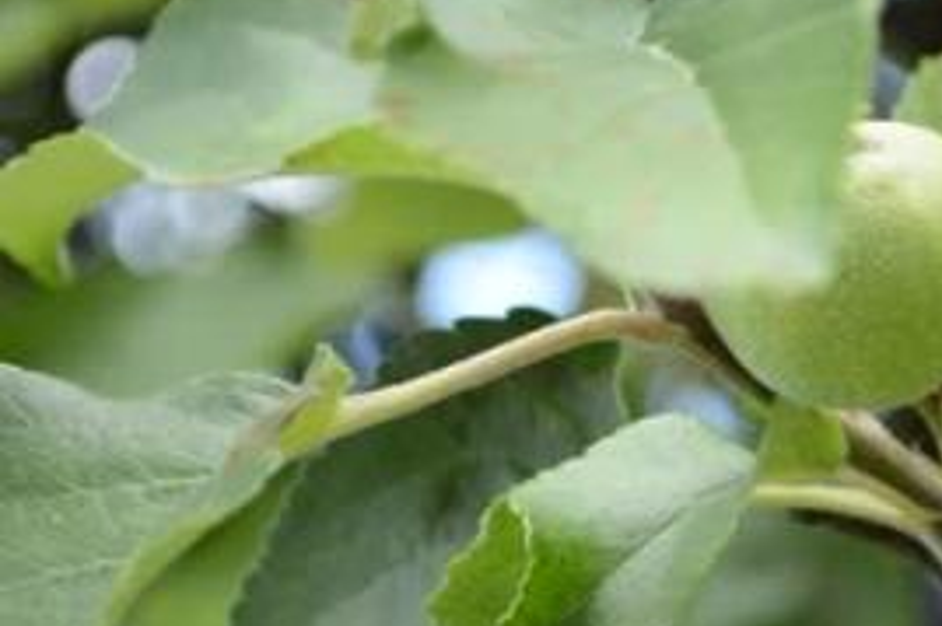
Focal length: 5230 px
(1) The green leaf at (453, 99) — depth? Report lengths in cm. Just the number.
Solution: 50.2
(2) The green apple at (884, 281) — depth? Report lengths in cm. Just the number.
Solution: 56.0
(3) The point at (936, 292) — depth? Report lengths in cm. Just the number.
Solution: 56.3
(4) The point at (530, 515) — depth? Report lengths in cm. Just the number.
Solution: 57.9
